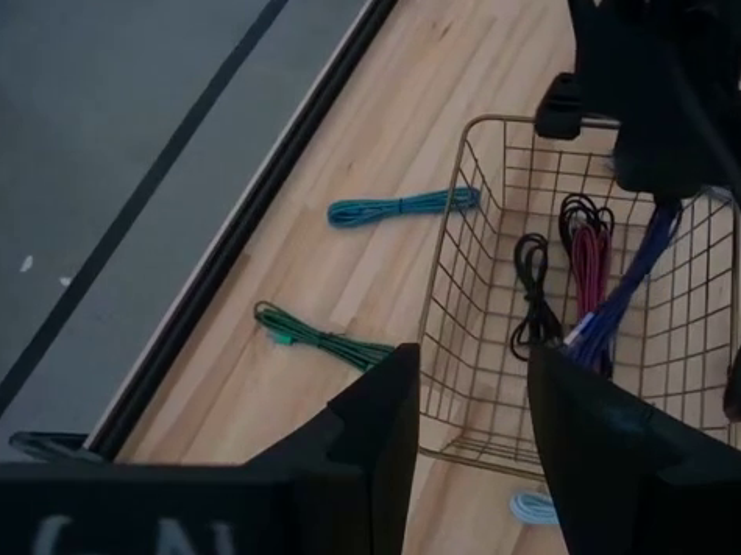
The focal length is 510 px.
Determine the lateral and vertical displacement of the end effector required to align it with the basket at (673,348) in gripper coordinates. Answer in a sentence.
To line the gripper up with the basket at (673,348) in its own frame, it should move 209 mm right and 159 mm down.
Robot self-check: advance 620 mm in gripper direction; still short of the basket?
Nope.
